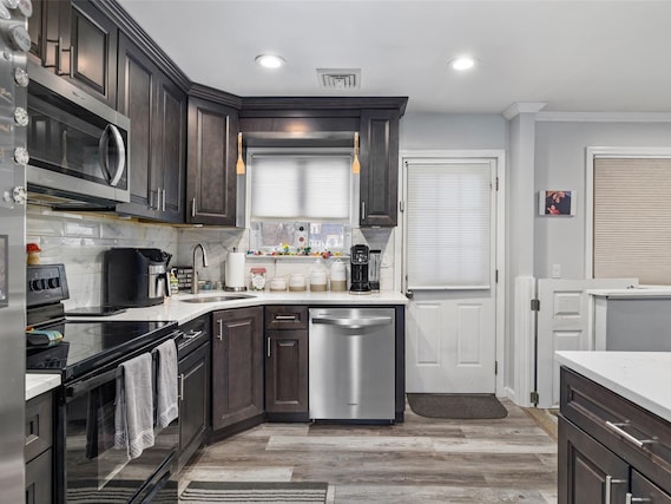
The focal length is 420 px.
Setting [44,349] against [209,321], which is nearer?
[44,349]

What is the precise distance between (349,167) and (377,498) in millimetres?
2495

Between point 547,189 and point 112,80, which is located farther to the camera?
point 547,189

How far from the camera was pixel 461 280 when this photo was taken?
144 inches

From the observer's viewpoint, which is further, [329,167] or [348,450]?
[329,167]

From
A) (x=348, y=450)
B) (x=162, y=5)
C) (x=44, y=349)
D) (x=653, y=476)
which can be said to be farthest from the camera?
(x=348, y=450)

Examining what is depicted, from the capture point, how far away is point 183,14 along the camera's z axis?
213 cm

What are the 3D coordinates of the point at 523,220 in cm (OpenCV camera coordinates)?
(157, -27, 343)

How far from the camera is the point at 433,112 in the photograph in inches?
142

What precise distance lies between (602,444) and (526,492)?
48.7 inches

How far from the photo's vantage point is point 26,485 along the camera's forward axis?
1.10 meters

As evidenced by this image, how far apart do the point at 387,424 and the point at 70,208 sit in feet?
7.92

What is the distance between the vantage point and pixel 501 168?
11.9ft

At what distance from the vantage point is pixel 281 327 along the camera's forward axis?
3.01 m

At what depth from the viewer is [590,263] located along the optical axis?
3.52 m

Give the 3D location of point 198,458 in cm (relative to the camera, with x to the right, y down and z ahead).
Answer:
(-83, 126, 257)

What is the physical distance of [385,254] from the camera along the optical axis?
363 centimetres

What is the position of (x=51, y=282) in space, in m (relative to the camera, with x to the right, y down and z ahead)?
(-1.32, 0.14, 2.00)

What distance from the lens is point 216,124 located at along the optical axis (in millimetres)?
3189

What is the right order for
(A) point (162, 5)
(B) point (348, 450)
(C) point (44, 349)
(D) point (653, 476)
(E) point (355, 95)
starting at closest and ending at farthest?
(D) point (653, 476)
(C) point (44, 349)
(A) point (162, 5)
(B) point (348, 450)
(E) point (355, 95)

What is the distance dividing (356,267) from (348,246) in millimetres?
330

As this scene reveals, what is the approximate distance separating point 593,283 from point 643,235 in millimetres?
660

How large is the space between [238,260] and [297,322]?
32.2 inches
